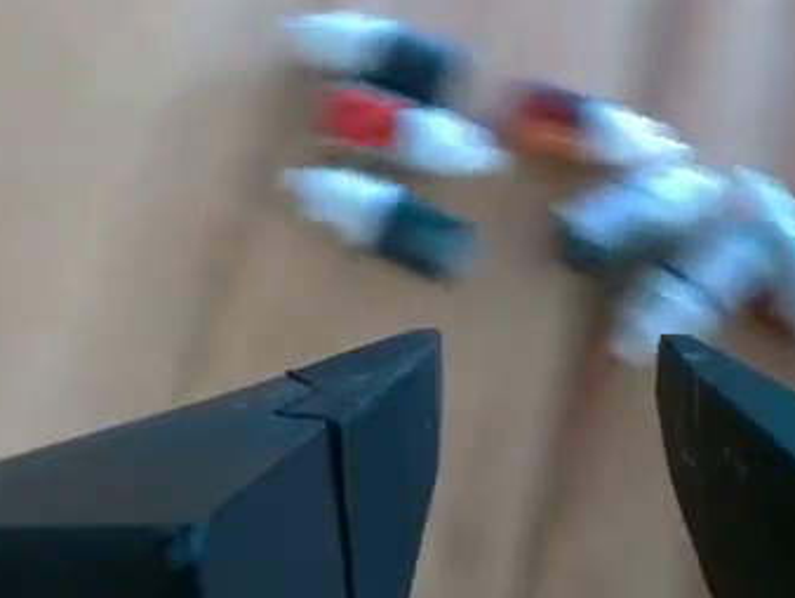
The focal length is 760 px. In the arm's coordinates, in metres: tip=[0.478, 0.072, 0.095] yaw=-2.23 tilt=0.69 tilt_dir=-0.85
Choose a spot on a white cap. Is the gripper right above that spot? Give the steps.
White cap: pixel (344, 198)
Where the gripper would land: (469, 414)
Error right in the image ≈ -0.036 m
Error up in the image ≈ 0.051 m
Image right, in the arm's axes = (cos(yaw), sin(yaw)) = (cos(-2.23), sin(-2.23)) = (-0.612, -0.790)
Image up, in the arm's axes = (-sin(yaw), cos(yaw)) = (0.790, -0.612)
Move = error right × image right + error up × image up = -0.036 × (-0.612, -0.790) + 0.051 × (0.790, -0.612) = (0.062, -0.003) m
Target = tip + move = (0.478, 0.072) + (0.062, -0.003) = (0.540, 0.069) m
Length of the move = √(0.062² + (-0.003)²) = 0.062 m
Lined up (within 0.02 m)? 0.062 ≥ 0.02, so no
